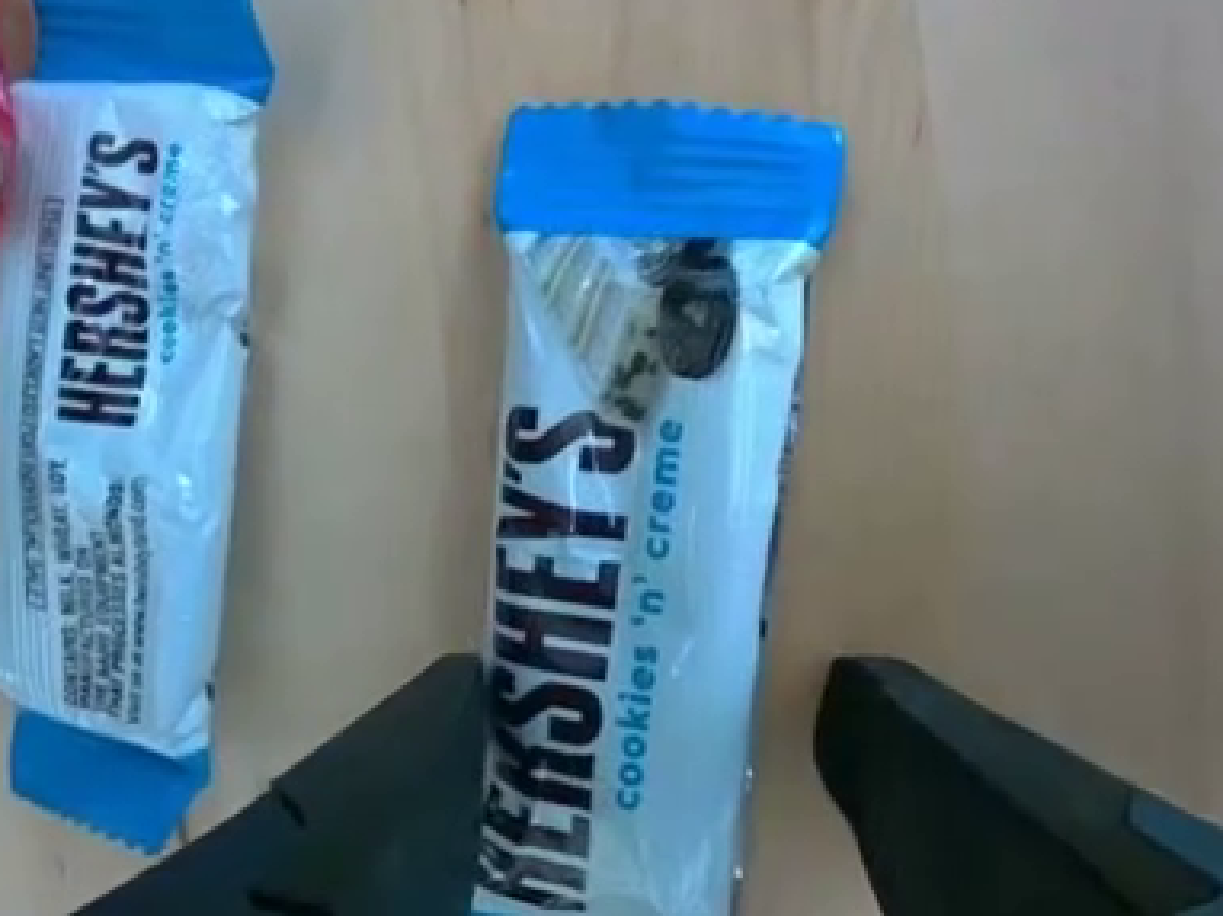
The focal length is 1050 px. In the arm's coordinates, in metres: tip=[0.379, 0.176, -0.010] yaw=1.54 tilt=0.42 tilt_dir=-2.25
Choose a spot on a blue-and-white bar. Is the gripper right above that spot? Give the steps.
Blue-and-white bar: at (641, 530)
Where the gripper would land: (696, 715)
Gap right in the picture ≈ -0.003 m
Gap up in the picture ≈ 0.020 m
Picture right, in the arm's axes = (cos(yaw), sin(yaw)) = (cos(1.54), sin(1.54)) = (0.031, 1.000)
Picture up, in the arm's axes = (-sin(yaw), cos(yaw)) = (-1.000, 0.031)
Move = gap right * picture right + gap up * picture up = -0.003 * (0.031, 1.000) + 0.020 * (-1.000, 0.031) = (-0.020, -0.002) m
Goal = tip + move = (0.379, 0.176) + (-0.020, -0.002) = (0.359, 0.174) m
Length of the move = sqrt((-0.020)^2 + (-0.002)^2) = 0.02010 m
Lined up (within 0.02 m)? 0.02010 >= 0.02, so no
